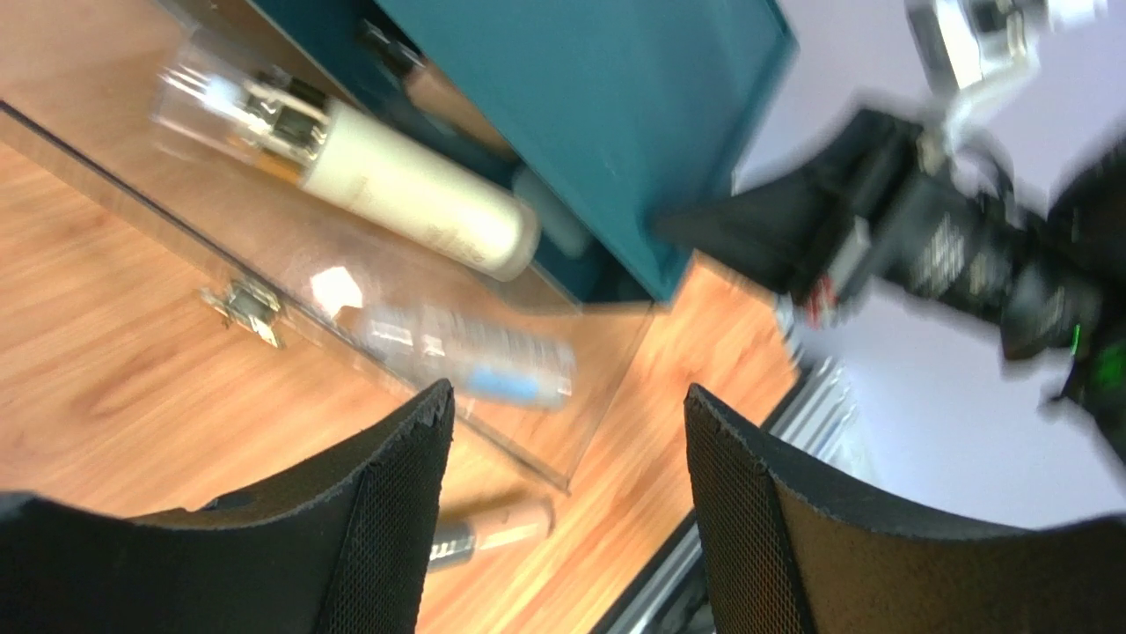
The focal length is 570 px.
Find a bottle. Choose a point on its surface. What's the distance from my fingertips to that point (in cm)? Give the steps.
Where the fingertips would meet: pixel (568, 395), depth ≈ 14.9 cm
Bottle: pixel (232, 102), depth ≈ 23.9 cm
Forward = object depth - fingertip depth = 23.9 - 14.9 = 9.0 cm
Right of the fingertips ≈ -14.2 cm
Down from the fingertips ≈ -11.2 cm
Distance = √(forward² + right² + down²) = √(9.0² + (-14.2)² + (-11.2)²) = 20.2 cm
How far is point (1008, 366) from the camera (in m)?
0.288
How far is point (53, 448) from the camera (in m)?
0.279
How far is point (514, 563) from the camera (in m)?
0.441
